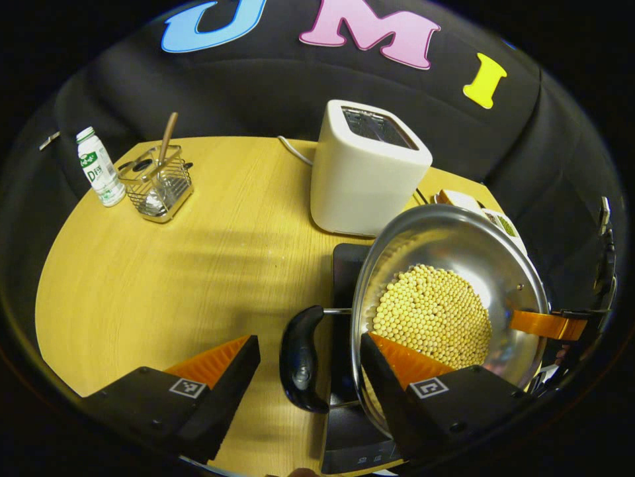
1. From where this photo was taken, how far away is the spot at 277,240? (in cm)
30.5 centimetres
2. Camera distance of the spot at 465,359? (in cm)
17.0 centimetres
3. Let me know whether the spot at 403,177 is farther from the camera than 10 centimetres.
yes
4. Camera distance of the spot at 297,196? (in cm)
36.9 centimetres
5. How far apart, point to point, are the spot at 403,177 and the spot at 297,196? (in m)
0.197 metres
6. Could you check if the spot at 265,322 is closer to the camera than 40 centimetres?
yes
